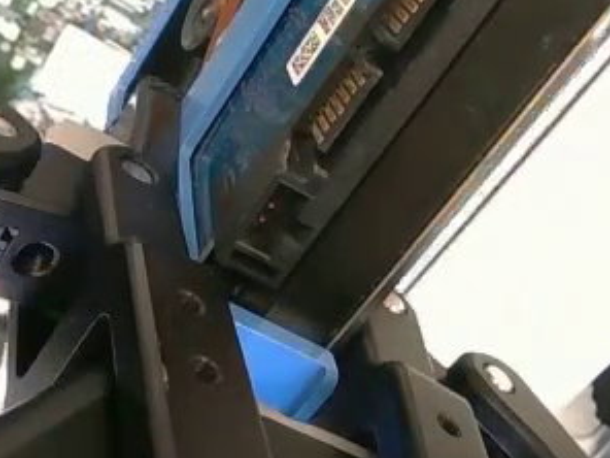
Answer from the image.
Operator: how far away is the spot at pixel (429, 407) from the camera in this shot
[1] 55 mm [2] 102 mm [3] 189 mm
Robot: 2
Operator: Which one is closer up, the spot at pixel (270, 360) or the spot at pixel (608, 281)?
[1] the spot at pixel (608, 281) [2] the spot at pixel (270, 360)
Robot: 2
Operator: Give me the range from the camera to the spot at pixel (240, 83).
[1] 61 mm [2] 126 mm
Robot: 2
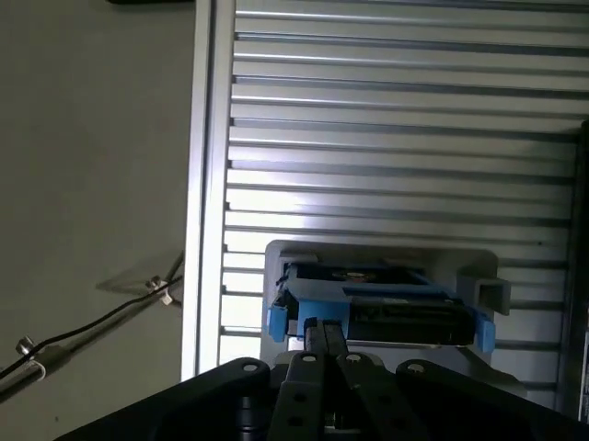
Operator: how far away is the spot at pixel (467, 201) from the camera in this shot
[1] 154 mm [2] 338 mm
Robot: 2
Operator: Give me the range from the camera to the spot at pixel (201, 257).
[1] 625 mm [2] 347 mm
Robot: 2
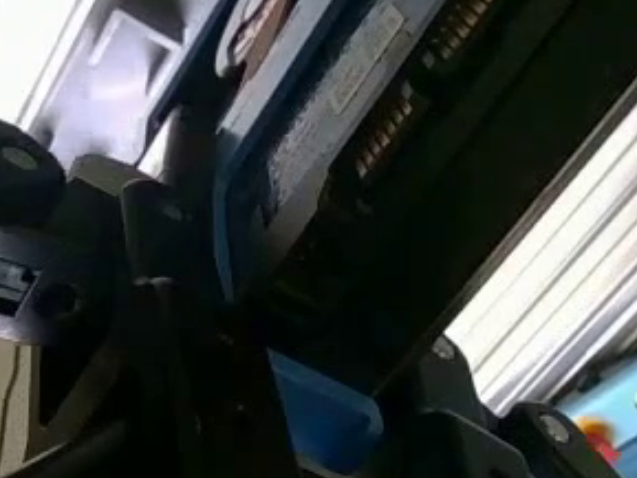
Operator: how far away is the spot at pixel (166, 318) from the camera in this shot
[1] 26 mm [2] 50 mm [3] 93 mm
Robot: 3
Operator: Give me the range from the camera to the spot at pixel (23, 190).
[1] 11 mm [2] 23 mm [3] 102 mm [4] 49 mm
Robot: 3
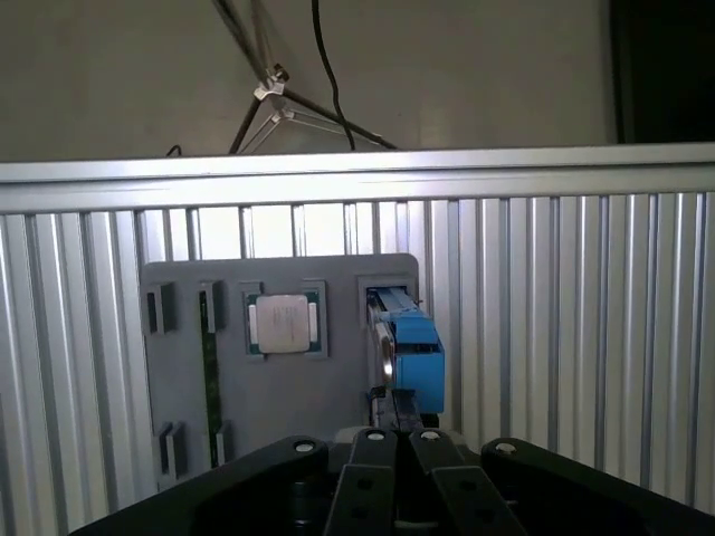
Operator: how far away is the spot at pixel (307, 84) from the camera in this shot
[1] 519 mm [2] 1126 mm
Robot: 2
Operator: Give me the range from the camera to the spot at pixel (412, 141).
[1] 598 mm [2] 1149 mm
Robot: 2
